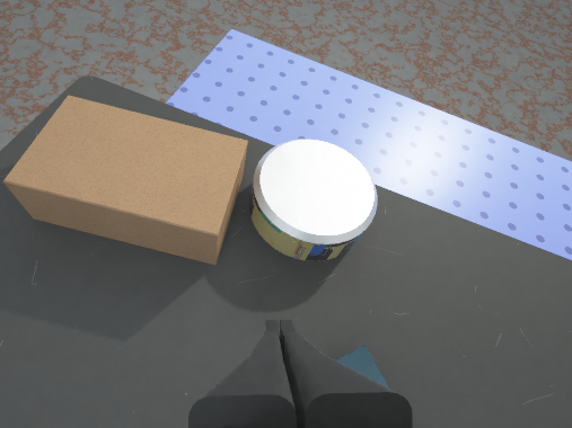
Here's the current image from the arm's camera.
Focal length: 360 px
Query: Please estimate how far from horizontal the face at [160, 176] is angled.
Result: 0 degrees
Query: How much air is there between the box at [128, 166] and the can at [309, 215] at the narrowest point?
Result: 0.009 metres
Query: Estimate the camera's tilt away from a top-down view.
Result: 33 degrees
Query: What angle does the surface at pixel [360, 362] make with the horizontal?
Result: 0 degrees
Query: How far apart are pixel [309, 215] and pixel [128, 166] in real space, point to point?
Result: 0.114 metres
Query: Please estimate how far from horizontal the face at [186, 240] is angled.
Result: 90 degrees
